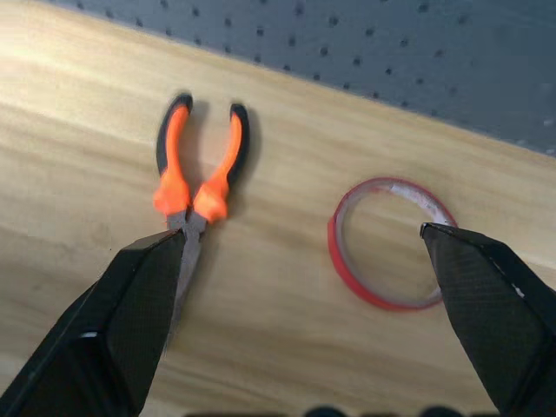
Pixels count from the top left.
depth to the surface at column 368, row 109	26.6 cm
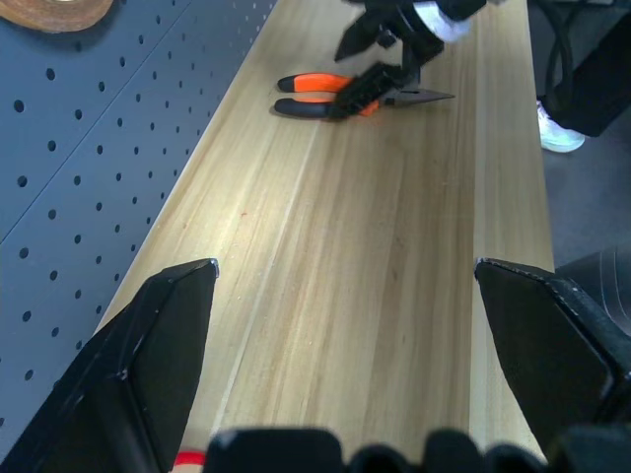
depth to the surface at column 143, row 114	25.9 cm
